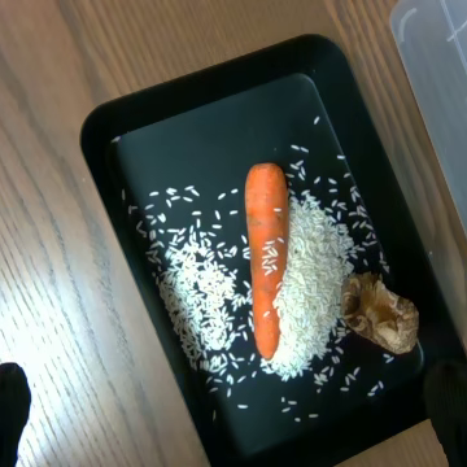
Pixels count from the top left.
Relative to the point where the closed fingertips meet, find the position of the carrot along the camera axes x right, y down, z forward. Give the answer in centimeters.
2.7, -6.1, 19.4

